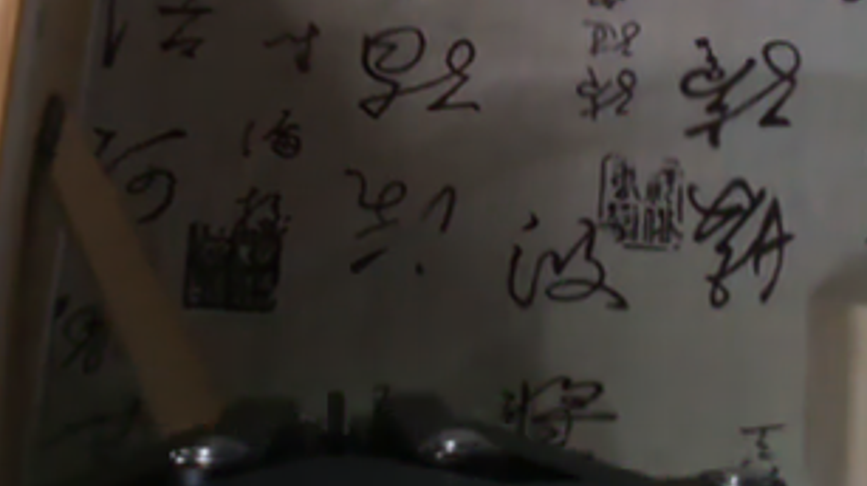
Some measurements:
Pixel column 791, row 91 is 0.0 cm above the tabletop.
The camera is 43.3 cm above the tabletop.
